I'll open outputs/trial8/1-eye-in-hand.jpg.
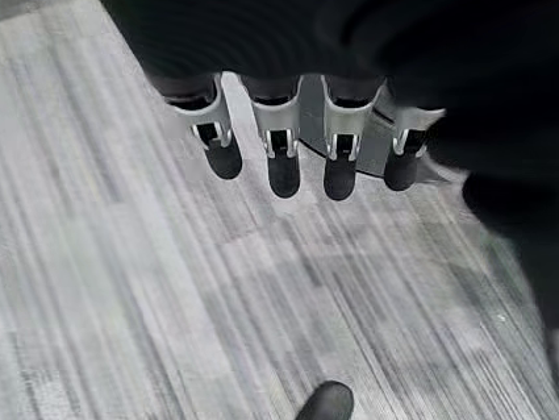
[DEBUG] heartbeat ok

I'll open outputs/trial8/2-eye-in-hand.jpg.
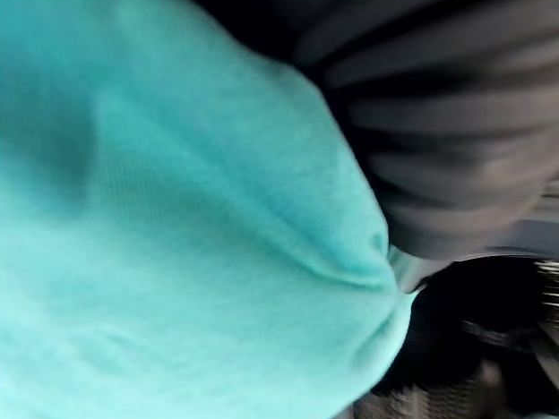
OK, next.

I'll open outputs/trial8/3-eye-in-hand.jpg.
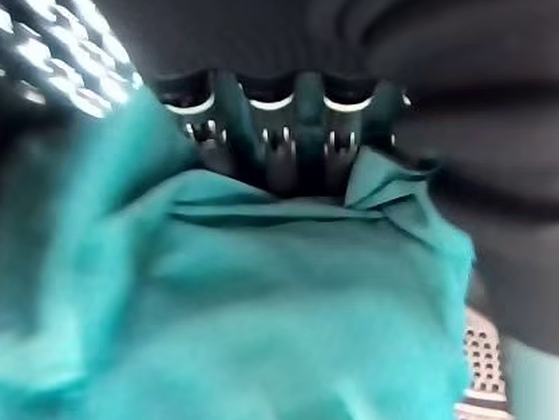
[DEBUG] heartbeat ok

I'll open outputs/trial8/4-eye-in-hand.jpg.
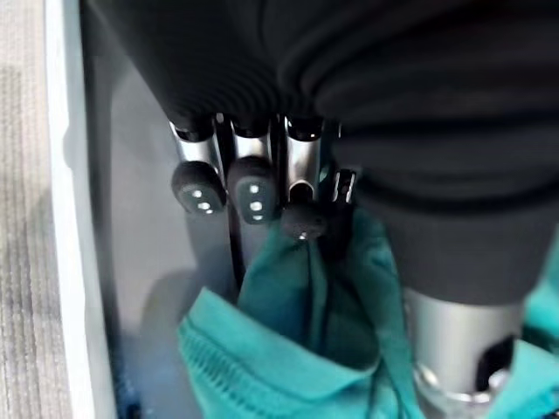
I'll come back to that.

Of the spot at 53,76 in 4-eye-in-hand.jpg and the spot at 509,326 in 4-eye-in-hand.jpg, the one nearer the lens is the spot at 509,326 in 4-eye-in-hand.jpg.
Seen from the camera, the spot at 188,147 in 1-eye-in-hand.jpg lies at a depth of 0.692 m.
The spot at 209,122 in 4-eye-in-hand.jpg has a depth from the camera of 0.108 m.
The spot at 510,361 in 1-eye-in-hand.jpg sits 0.575 m from the camera.
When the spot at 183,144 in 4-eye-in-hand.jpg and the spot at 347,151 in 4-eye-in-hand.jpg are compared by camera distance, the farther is the spot at 183,144 in 4-eye-in-hand.jpg.
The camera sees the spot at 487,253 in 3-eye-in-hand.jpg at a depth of 0.079 m.
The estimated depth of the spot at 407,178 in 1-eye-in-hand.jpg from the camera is 0.186 m.
